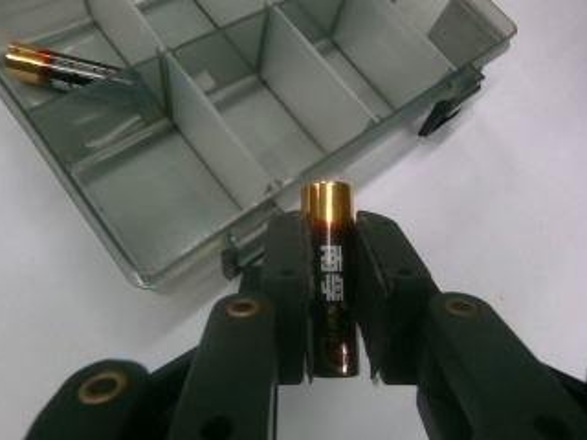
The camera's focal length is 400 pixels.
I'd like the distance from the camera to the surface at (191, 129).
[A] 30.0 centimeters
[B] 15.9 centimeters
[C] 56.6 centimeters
[B] 15.9 centimeters
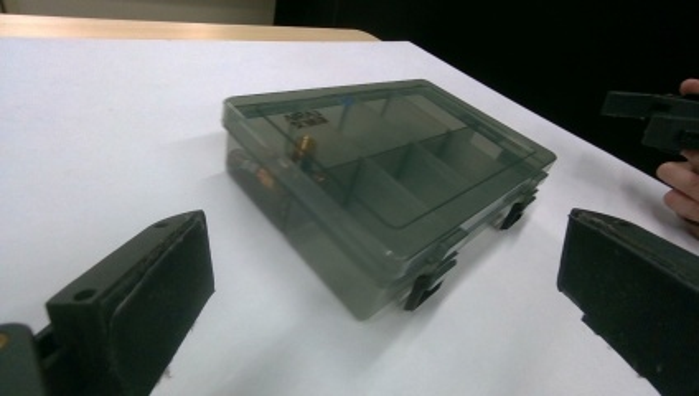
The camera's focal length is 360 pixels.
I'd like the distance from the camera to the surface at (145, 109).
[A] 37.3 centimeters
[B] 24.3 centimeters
[B] 24.3 centimeters
